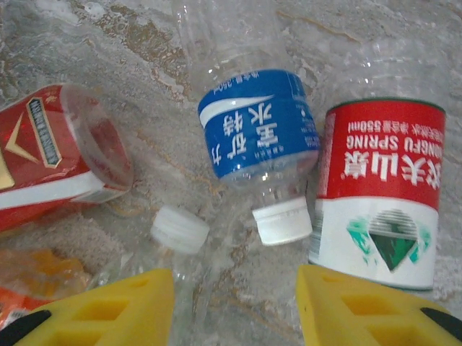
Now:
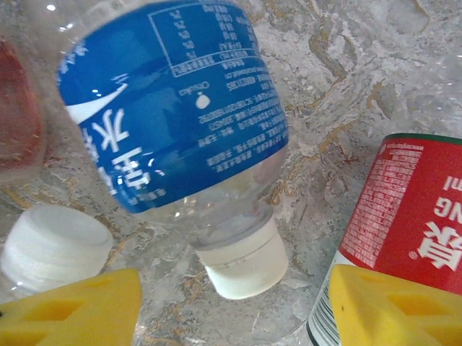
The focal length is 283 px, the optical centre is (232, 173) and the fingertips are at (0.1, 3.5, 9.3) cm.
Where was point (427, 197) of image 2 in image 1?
[342, 139]
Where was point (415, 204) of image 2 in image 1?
[337, 145]
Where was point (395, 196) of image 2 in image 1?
[330, 146]
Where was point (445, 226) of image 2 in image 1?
[353, 151]
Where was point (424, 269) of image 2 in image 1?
[349, 183]
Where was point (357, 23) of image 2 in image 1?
[311, 57]
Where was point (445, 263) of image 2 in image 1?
[359, 172]
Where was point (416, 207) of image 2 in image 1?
[338, 146]
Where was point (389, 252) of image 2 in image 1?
[331, 180]
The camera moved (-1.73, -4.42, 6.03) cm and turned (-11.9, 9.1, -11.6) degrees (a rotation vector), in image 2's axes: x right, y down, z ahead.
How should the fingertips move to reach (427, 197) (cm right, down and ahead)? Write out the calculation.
Same point in image 1: (342, 139)
Lens distortion: small
Without the rotation = (342, 139) rotated by (11.9, -9.1, 11.6) degrees = (307, 99)
Parallax in x = 307 - 427 = -120 px
Pixels from centre = 307 - 232 = 75 px
Depth = (focal length × move right - pixels from centre × move ahead) / parallax = (283 × (-1.73) - 75 × 6.03) / (-120) = (-489.59 - 452.25) / (-120) = -941.84 / (-120) = 7.8 cm
Right of the camera = (x - centre x) × depth / focal length = (427 - 232) × 7.8 / 283 = 5.4 cm
Down from the camera = (y - centre y) × depth / focal length = (197 - 173) × 7.8 / 283 = 0.7 cm
From the fingertips = (right, down, depth) - fingertips = (5.4, 0.7, 7.8) - (0.1, 3.5, 9.3) = (5.3, -2.8, -1.5) cm
Is that point where the fingertips would close? no
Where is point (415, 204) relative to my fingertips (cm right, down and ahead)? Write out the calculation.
Same point in image 1: (337, 145)
Lens distortion: small
Without the rotation = (337, 145) rotated by (11.9, -9.1, 11.6) degrees = (300, 104)
Parallax in x = 300 - 415 = -115 px
Pixels from centre = 300 - 232 = 68 px
Depth = (focal length × move right - pixels from centre × move ahead) / parallax = (283 × (-1.73) - 68 × 6.03) / (-115) = (-489.59 - 410.04) / (-115) = -899.63 / (-115) = 7.8 cm
Right of the camera = (x - centre x) × depth / focal length = (415 - 232) × 7.8 / 283 = 5.0 cm
Down from the camera = (y - centre y) × depth / focal length = (204 - 173) × 7.8 / 283 = 0.9 cm
From the fingertips = (right, down, depth) - fingertips = (5.0, 0.9, 7.8) - (0.1, 3.5, 9.3) = (4.9, -2.6, -1.5) cm
Is that point where the fingertips would close? no
